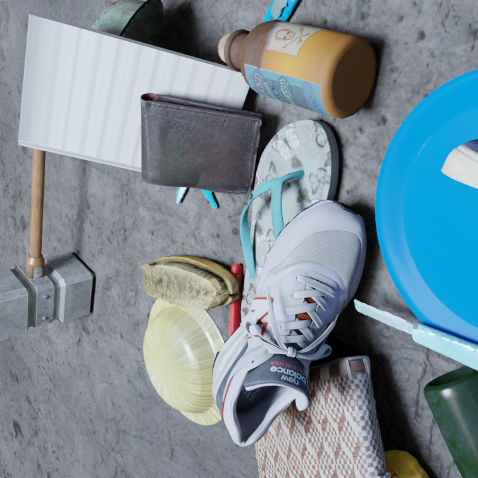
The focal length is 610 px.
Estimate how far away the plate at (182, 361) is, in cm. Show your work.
Opposite edges: (199, 309), (195, 423)
Actual span parallel to the image plane ≈ 15.1 cm
Span in the image = √((199 - 195)² + (423 - 309)²) = 114 px
Depth = focal length × actual span / span in the image = 610 × 15.1 / 114 = 80.8 cm
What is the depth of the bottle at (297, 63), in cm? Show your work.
Opposite edges: (219, 41), (373, 87)
Actual span parallel to the image plane ≈ 14.4 cm
Span in the image = √((373 - 219)² + (87 - 41)²) = 161 px
Depth = focal length × actual span / span in the image = 610 × 14.4 / 161 = 54.6 cm
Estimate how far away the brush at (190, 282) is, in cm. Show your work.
Opposite edges: (143, 284), (238, 284)
Actual span parallel to the image plane ≈ 11.6 cm
Span in the image = 238 - 143 = 95 px
Depth = focal length × actual span / span in the image = 610 × 11.6 / 95 = 74.5 cm
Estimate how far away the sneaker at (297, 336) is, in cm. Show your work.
Opposite edges: (337, 202), (236, 444)
Actual span parallel to the image plane ≈ 23.3 cm
Span in the image = √((337 - 236)² + (444 - 202)²) = 262 px
Depth = focal length × actual span / span in the image = 610 × 23.3 / 262 = 54.2 cm
